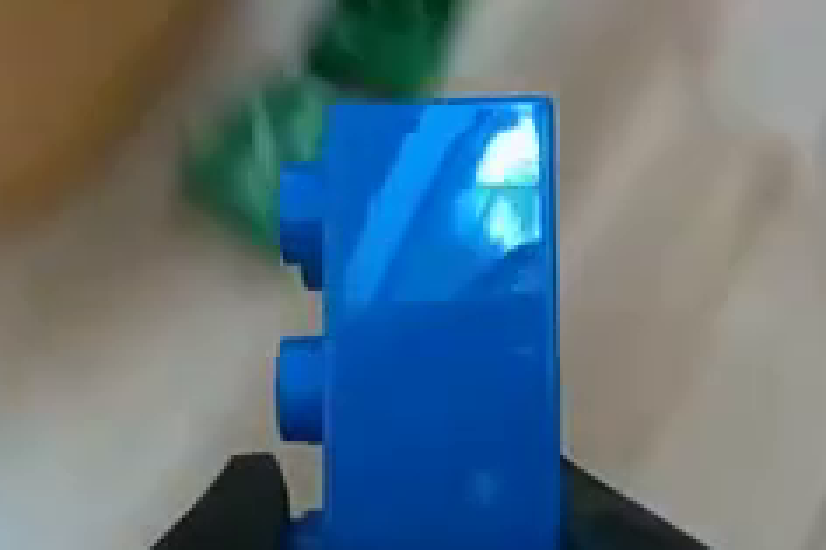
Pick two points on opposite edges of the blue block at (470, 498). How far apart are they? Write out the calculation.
Physical span ≈ 1.9 cm
Edge pixels: (326, 502), (561, 496)
Span in the image = sqrt((561 - 326)^2 + (502 - 496)^2) = 235 px
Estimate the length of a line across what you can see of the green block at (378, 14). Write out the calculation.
Physical span ≈ 2.9 cm
Edge pixels: (335, 0), (451, 39)
Span in the image = sqrt((451 - 335)^2 + (39 - 0)^2) = 122 px
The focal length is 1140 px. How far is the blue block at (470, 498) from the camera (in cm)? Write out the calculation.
Depth = focal length * physical span / span in the image = 1140 * 1.9 / 235 = 9.2 cm
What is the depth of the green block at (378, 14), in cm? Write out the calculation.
Depth = focal length * physical span / span in the image = 1140 * 2.9 / 122 = 27.1 cm
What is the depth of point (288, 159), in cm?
24.9
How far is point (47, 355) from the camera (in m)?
0.241
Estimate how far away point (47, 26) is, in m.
0.173
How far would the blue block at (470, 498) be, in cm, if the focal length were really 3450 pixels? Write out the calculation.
Depth = focal length * physical span / span in the image = 3450 * 1.9 / 235 = 27.9 cm
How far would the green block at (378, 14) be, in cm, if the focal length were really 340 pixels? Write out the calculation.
Depth = focal length * physical span / span in the image = 340 * 2.9 / 122 = 8.1 cm
